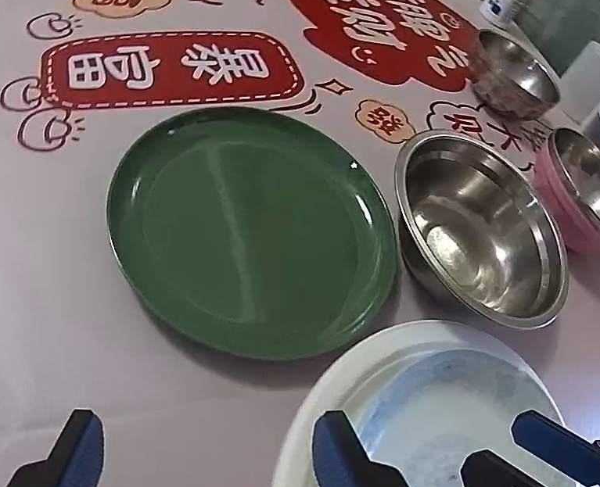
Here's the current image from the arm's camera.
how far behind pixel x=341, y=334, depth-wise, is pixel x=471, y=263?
Approx. 89 mm.
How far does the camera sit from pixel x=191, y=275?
Approx. 258 mm.
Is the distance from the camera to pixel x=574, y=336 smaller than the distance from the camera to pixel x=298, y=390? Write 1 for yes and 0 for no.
0
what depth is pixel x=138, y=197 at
Approx. 268 mm.
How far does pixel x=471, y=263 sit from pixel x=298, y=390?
Approx. 173 mm.
